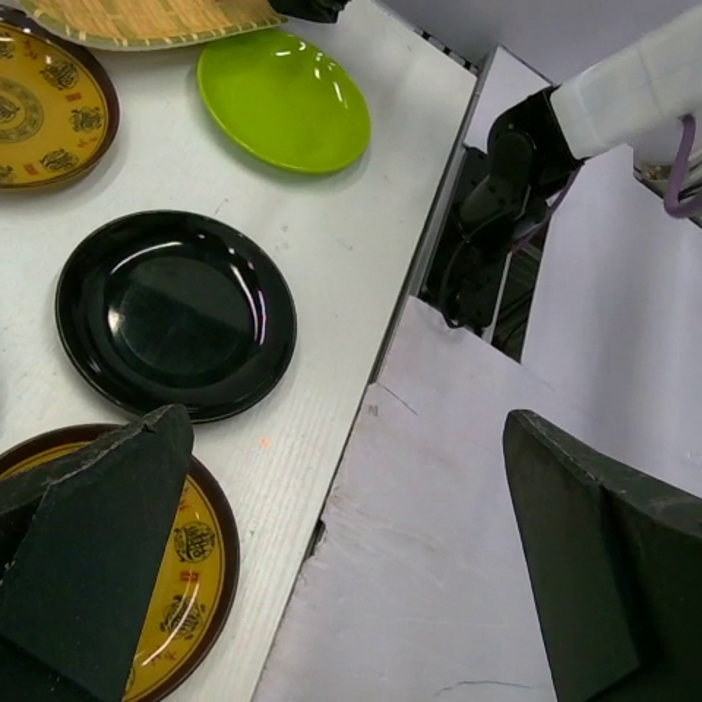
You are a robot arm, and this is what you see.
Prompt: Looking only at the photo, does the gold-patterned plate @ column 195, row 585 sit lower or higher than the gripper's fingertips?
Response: lower

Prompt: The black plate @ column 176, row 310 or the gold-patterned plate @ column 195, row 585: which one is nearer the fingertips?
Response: gold-patterned plate

